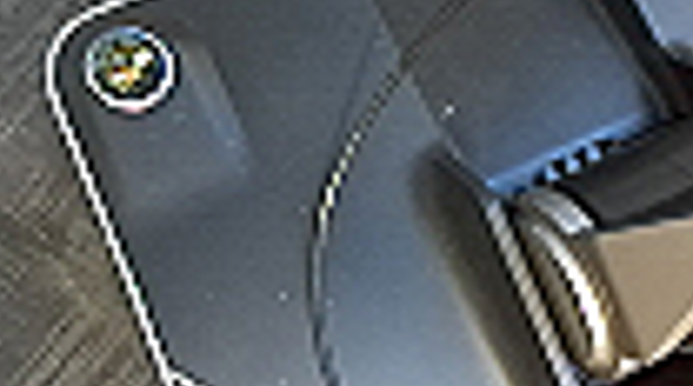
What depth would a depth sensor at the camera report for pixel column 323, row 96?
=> roughly 42.1 centimeters
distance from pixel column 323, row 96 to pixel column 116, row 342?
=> roughly 40.3 centimeters
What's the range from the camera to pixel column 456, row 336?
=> roughly 39.1 centimeters
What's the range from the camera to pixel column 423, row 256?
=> roughly 40.2 centimeters
